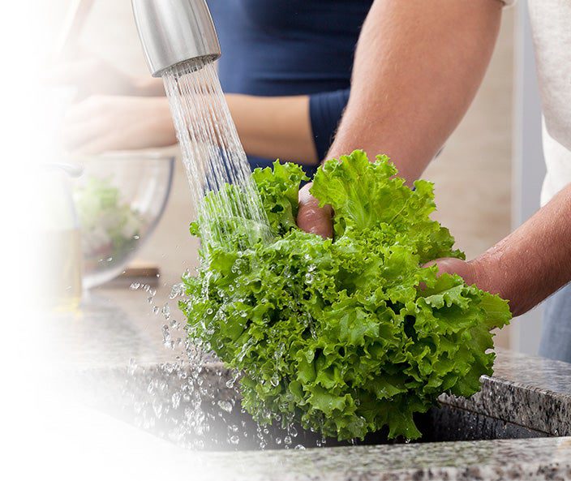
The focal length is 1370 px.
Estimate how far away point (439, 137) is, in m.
1.446
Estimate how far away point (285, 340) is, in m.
1.103
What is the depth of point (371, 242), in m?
1.134
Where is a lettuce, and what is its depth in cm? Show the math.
Position in the image: (343, 307)
Endpoints: (202, 260), (494, 355)
Size in pixels = √((494 − 202)² + (355 − 260)²) = 307 px
Physical size ≈ 24.8 cm
Depth = focal length × physical size ÷ size in pixels = 1370 × 24.8 ÷ 307 = 110.7 cm
